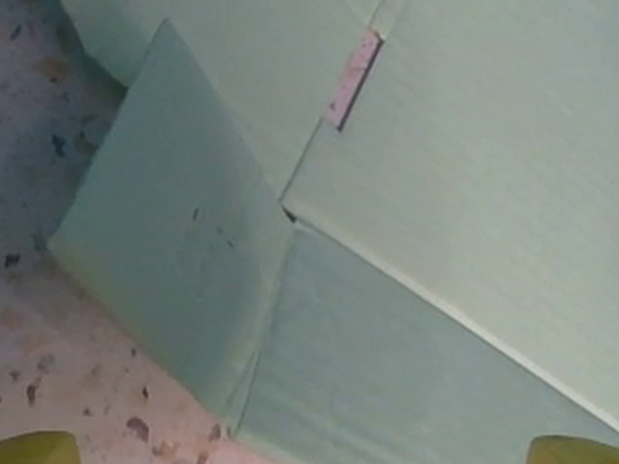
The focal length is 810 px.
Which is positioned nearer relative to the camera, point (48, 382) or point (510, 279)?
point (48, 382)

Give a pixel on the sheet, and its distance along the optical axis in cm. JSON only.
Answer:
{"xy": [560, 102], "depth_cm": 17.0}

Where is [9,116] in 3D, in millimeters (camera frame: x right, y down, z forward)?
(-41, -16, 109)

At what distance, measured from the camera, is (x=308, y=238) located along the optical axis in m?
0.135

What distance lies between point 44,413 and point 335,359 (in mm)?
49

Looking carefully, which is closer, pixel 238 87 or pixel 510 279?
pixel 238 87

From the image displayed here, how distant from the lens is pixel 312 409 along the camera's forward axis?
0.442 ft

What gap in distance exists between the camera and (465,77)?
0.155 m

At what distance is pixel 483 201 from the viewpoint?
6.17 inches

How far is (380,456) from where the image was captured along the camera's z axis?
5.59 inches

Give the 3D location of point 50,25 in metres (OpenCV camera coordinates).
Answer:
(-0.037, -0.029, 0.112)

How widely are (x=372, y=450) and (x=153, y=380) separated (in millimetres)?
43

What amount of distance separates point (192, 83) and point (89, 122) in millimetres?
16

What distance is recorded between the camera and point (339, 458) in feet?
0.450

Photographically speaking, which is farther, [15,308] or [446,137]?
[446,137]

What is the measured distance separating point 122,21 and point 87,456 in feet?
0.207

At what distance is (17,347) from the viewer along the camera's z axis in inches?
4.29

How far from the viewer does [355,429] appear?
0.457 ft
